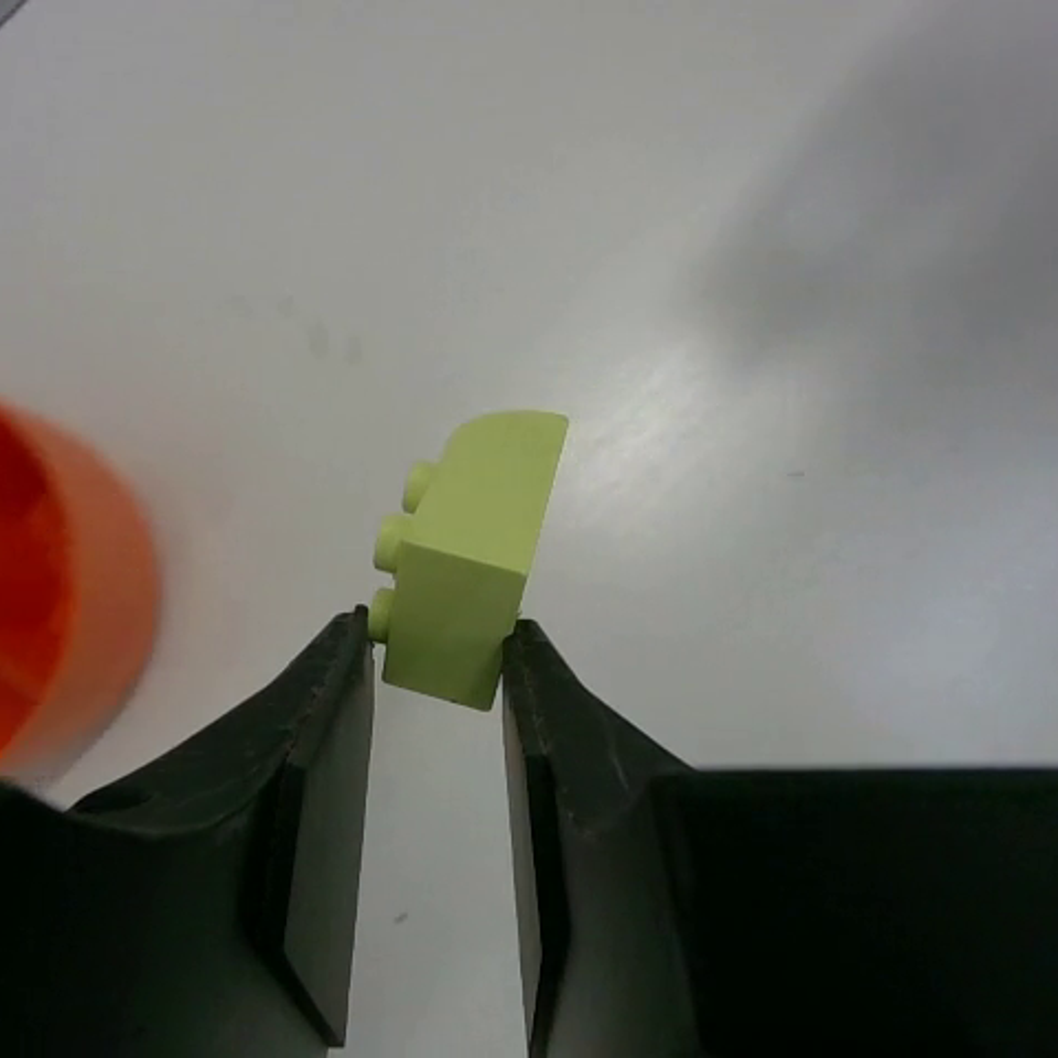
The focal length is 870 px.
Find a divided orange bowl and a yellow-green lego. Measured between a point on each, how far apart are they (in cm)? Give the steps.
Divided orange bowl: pixel (95, 596), depth ≈ 28.4 cm
Yellow-green lego: pixel (470, 552), depth ≈ 13.2 cm
Gap in the image plane ≈ 12.7 cm
Depth gap = 28.4 - 13.2 = 15.2 cm
Distance = √(gap in the image plane² + depth gap²) = √(12.7² + 15.2²) = 19.8 cm
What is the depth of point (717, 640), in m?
0.365
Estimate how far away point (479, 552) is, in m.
0.132
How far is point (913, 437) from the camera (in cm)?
37.0
